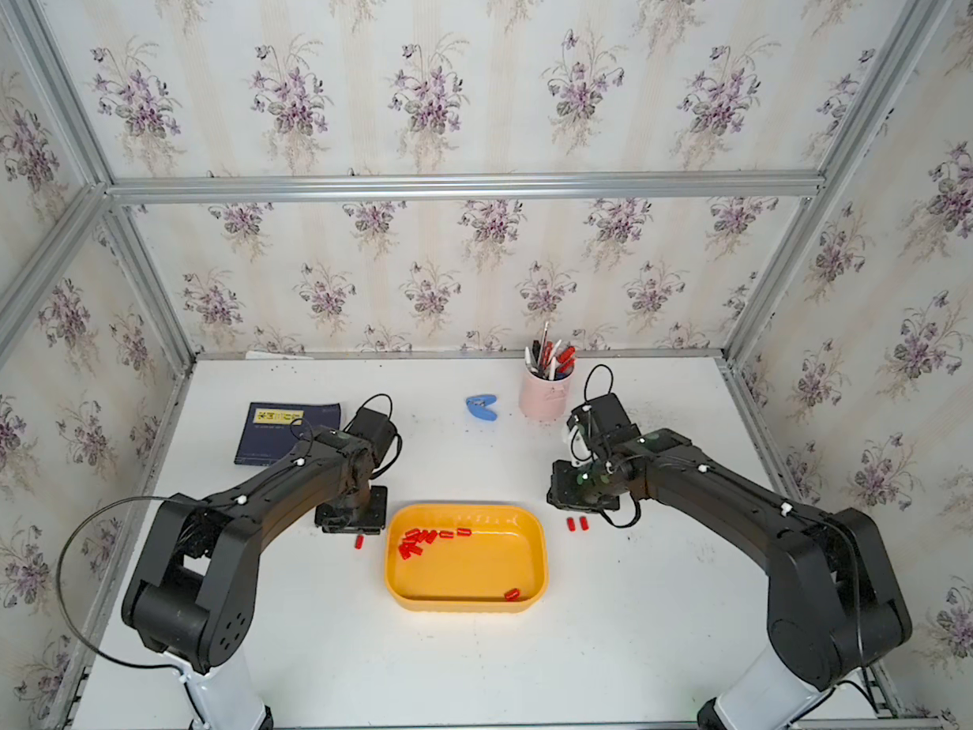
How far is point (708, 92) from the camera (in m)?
0.89
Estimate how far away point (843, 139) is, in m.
0.91
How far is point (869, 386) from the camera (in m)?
0.92
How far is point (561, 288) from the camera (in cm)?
116.7
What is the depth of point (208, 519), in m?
0.52
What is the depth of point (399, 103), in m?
0.90
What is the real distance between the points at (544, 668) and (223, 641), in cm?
51.5
